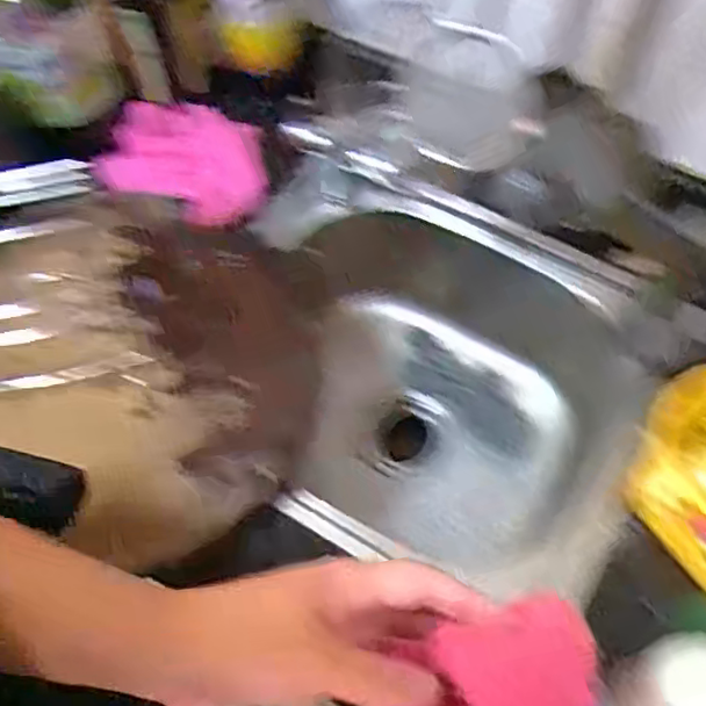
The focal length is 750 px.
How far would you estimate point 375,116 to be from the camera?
733 mm

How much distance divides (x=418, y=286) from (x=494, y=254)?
0.360 feet

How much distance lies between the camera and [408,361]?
34.97 inches

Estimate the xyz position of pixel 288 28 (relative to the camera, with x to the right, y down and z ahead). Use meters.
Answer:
(-0.062, -0.310, 0.717)

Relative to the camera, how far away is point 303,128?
75.6cm

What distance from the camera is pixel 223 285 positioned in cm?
70.8

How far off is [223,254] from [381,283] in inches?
9.01

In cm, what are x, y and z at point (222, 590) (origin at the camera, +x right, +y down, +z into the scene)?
(-5.5, 10.0, 31.7)

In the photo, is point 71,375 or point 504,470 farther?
point 504,470

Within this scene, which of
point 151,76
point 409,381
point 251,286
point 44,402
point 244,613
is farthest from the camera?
point 409,381

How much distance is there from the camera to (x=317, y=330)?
0.721 metres

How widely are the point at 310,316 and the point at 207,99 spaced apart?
0.306m

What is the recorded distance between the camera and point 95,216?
69.1cm

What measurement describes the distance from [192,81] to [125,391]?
1.460ft

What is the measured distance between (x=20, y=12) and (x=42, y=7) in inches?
0.93

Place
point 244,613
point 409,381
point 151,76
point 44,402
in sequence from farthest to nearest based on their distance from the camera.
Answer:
1. point 409,381
2. point 151,76
3. point 44,402
4. point 244,613

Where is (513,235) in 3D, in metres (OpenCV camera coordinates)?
(0.163, -0.120, 0.763)

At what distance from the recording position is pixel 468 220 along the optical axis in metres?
0.768

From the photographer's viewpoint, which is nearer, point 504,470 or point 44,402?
point 44,402

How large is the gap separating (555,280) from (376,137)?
235mm

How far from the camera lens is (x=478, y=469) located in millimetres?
832

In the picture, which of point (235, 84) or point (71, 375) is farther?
point (235, 84)

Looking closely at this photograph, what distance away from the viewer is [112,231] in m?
0.685
